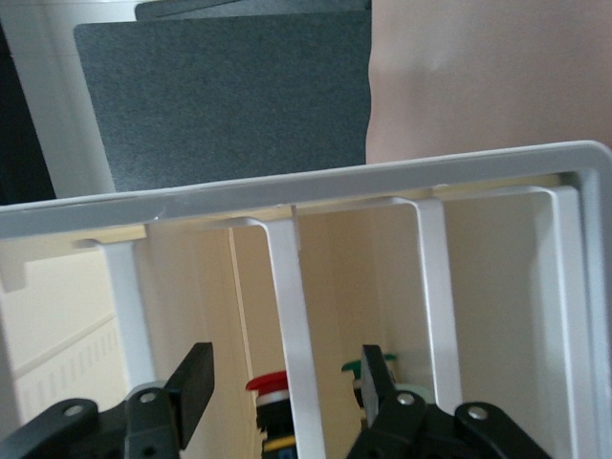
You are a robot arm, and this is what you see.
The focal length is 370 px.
Say the depth of the red-capped button seen at [270, 383]. [centimeters] 24.3 centimetres.
What's the camera depth reading for point [247, 210]? [centimeters] 14.6 centimetres.
Straight-line distance, the red-capped button seen at [270, 383] to point [532, 205]? [centimeters] 18.7 centimetres.
Point [405, 185] and point [532, 205]: which is further from the camera? Point [532, 205].
Point [48, 359] or point [317, 308], which one's closer? Point [48, 359].
the camera and point [478, 162] more than 28 centimetres apart? Yes or no? No.
Point [577, 203] is how far from the camera? [centimeters] 16.7 centimetres.
